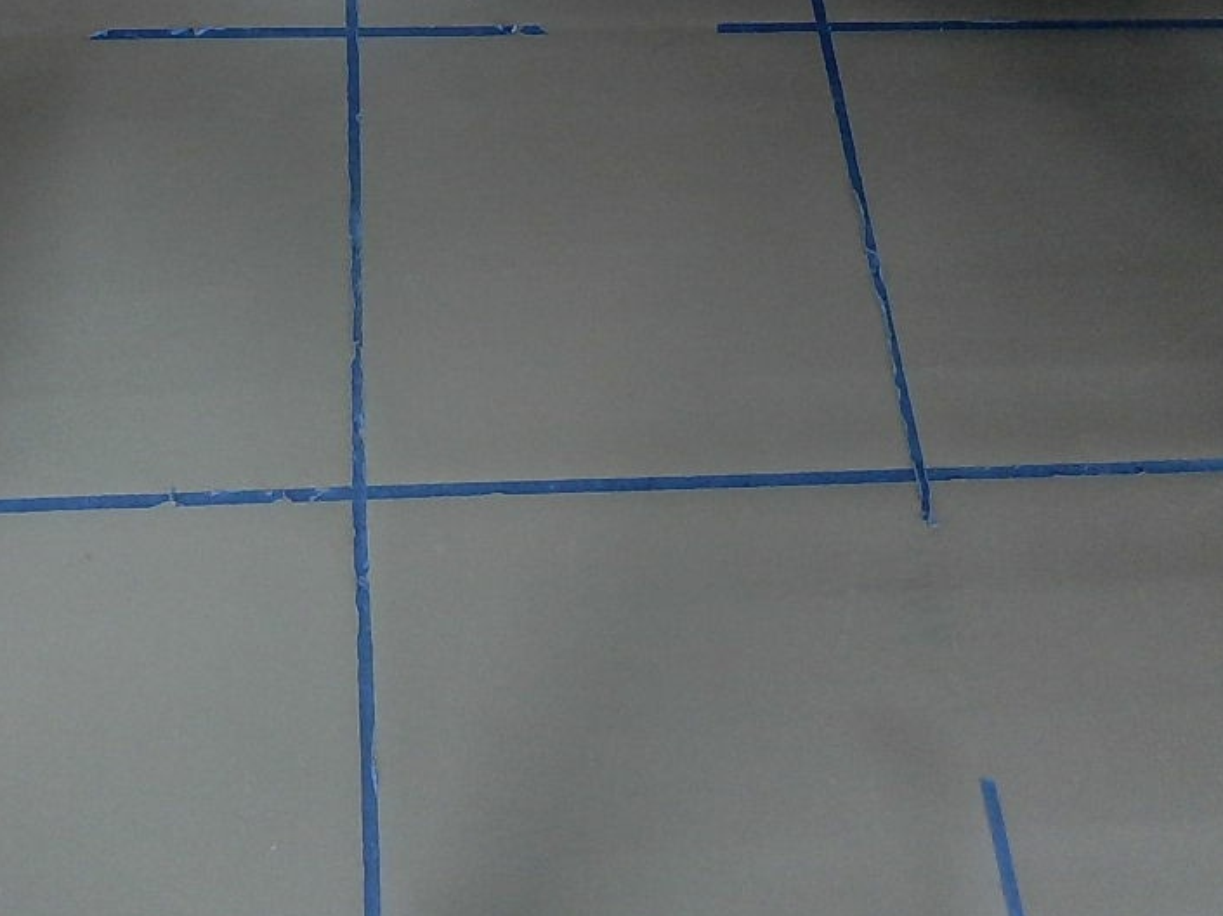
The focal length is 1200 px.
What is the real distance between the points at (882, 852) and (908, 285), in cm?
41.1
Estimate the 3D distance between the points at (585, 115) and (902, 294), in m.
0.28
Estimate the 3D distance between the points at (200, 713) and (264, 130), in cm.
44.7
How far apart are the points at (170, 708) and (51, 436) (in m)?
0.21
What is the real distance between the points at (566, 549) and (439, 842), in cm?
20.5
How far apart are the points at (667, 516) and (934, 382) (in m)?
0.23
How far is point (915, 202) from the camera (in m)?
0.95
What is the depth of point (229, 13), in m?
0.99
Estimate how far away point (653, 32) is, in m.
1.01
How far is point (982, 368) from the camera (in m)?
0.89
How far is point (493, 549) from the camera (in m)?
0.82
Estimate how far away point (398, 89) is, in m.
0.97
